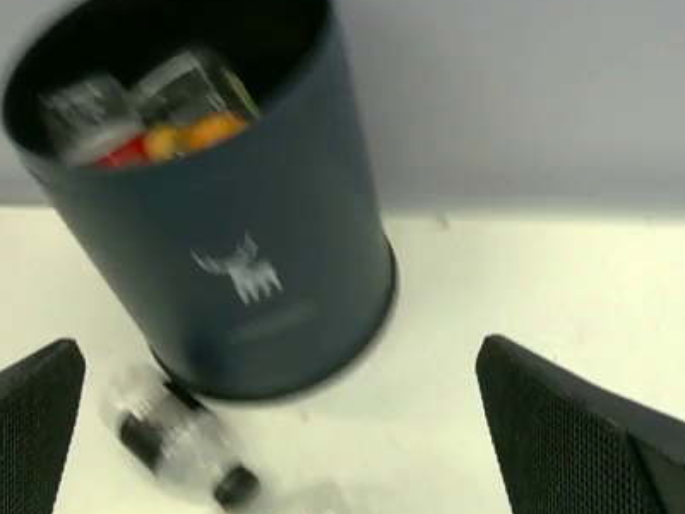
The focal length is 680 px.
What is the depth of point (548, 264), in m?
0.555
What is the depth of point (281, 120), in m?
0.354
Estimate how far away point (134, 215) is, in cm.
37.6
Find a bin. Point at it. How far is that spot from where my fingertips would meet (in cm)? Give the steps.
Where the fingertips would meet: pixel (279, 340), depth ~ 14.9 cm
Bin: pixel (221, 232), depth ~ 38.7 cm
Forward = object depth - fingertip depth = 38.7 - 14.9 = 23.8 cm
Right of the fingertips ~ -3.5 cm
Down from the fingertips ~ -3.3 cm
Distance = sqrt(forward**2 + right**2 + down**2) = sqrt(23.8**2 + (-3.5)**2 + (-3.3)**2) = 24.3 cm
